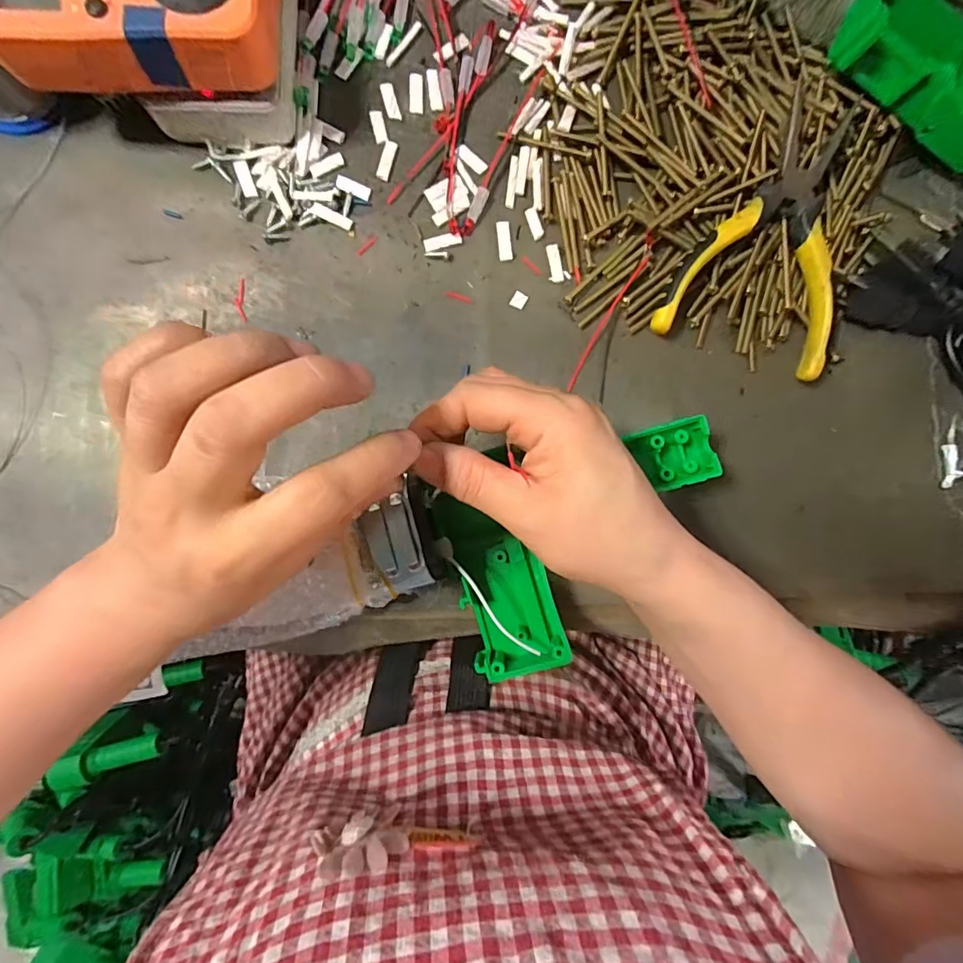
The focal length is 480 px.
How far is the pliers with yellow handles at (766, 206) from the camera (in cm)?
27.3
